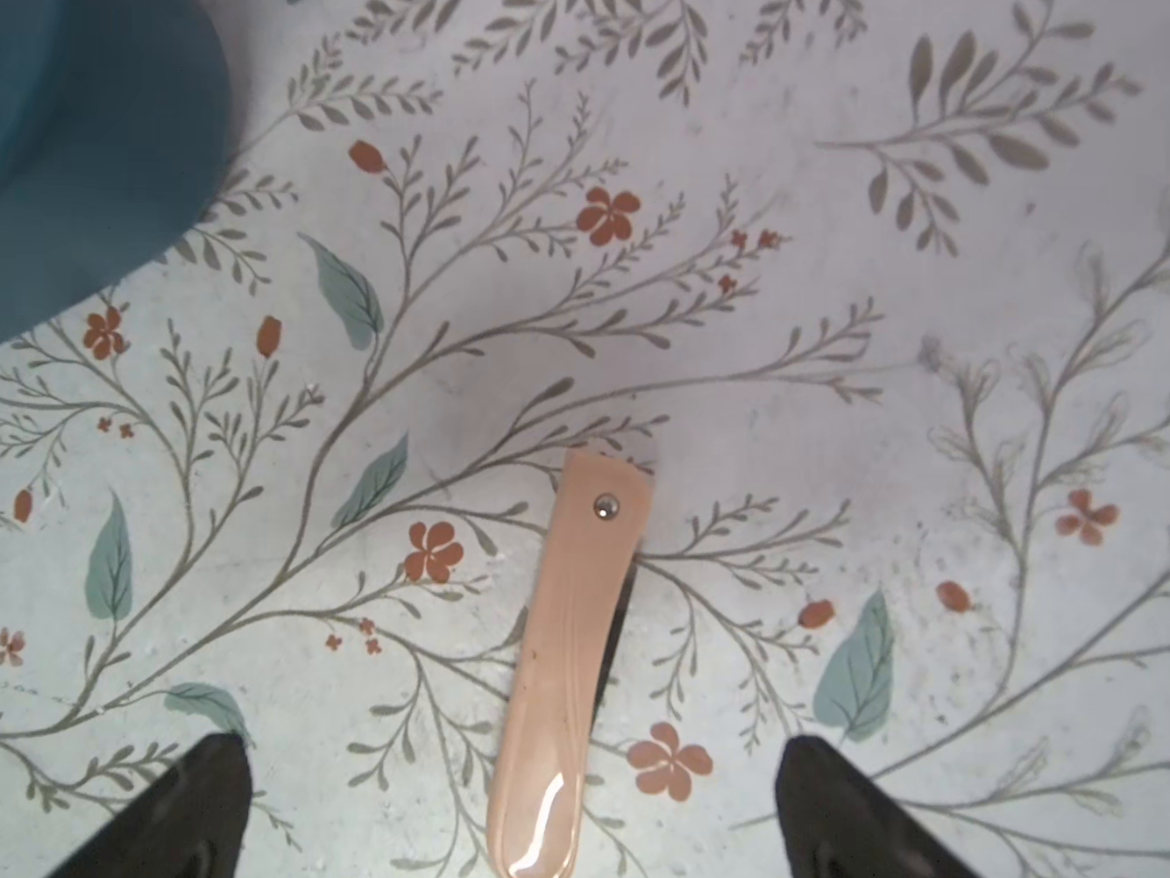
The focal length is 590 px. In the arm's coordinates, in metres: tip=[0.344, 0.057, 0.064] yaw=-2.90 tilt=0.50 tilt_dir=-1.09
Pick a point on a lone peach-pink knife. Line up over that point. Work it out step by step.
Lone peach-pink knife: at (576, 650)
Where the gripper would land: (539, 673)
Error right in the picture: about 0.008 m
Error up in the picture: about 0.005 m
Picture right, in the arm's axes = (cos(yaw), sin(yaw)) = (cos(-2.90), sin(-2.90)) = (-0.971, -0.239)
Picture up, in the arm's axes = (-sin(yaw), cos(yaw)) = (0.239, -0.971)
Move = error right * picture right + error up * picture up = 0.008 * (-0.971, -0.239) + 0.005 * (0.239, -0.971) = (-0.007, -0.007) m
Target = tip + move = (0.344, 0.057) + (-0.007, -0.007) = (0.337, 0.050) m
Distance to move = sqrt((-0.007)^2 + (-0.007)^2) = 0.010 m
Lined up to begin with (within 0.02 m)? 0.010 < 0.02, so yes
